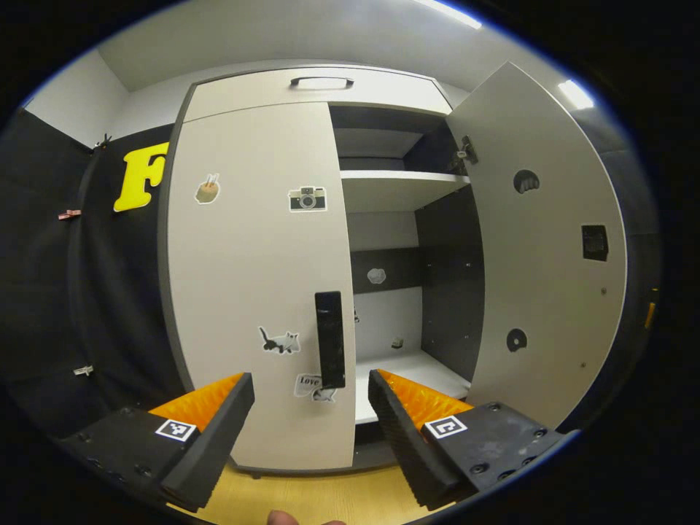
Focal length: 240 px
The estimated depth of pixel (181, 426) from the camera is 0.052 m.
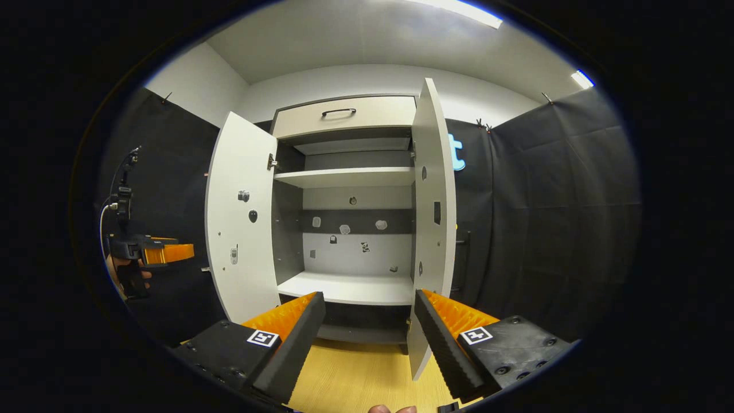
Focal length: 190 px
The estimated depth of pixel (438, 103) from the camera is 0.205 m.
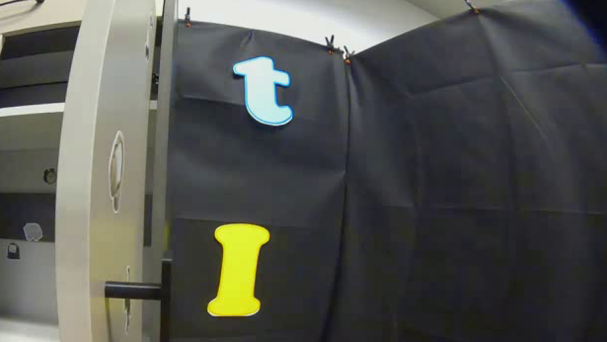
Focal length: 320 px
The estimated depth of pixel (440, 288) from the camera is 0.682 m.
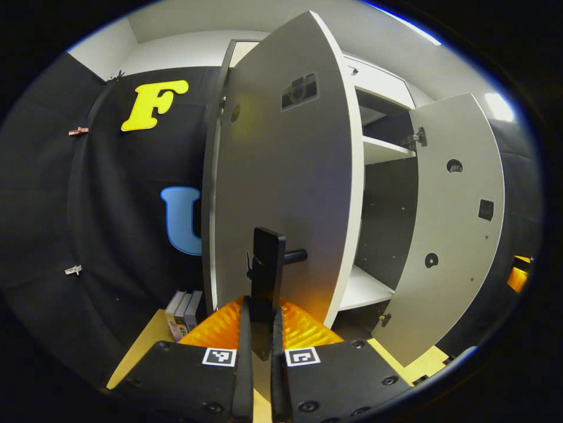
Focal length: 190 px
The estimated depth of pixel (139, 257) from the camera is 0.622 m.
